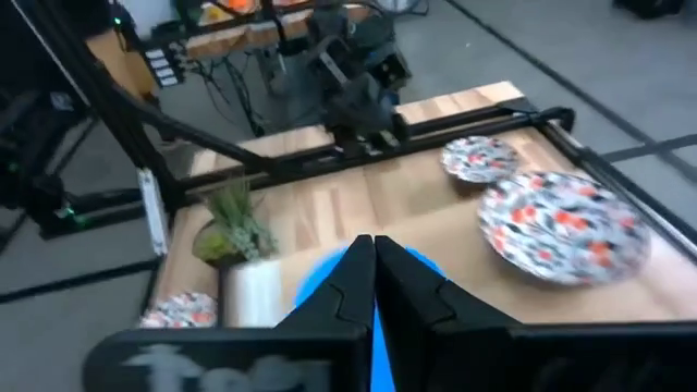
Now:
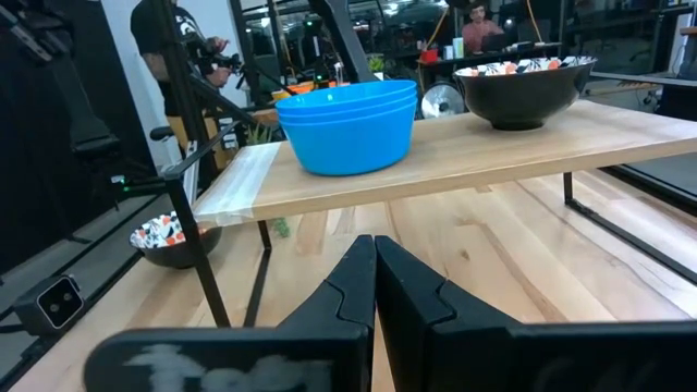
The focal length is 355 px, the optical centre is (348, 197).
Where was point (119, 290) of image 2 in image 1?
out of view
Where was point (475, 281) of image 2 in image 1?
hidden
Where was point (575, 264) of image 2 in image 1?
hidden
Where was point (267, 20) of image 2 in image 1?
out of view
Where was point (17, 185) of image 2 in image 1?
out of view
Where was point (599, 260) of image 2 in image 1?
hidden
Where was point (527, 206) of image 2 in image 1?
hidden
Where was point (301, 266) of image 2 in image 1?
hidden
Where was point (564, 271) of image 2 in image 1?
hidden
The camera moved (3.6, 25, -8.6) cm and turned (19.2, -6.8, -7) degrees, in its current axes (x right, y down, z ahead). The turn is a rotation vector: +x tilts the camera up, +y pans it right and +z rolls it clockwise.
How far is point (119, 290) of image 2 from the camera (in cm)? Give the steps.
Same point in image 1: out of view, so can't triangulate
Estimated depth ≈ 44.7 cm
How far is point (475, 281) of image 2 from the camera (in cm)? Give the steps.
Same point in image 1: hidden, so can't triangulate
Estimated depth ≈ 37.2 cm
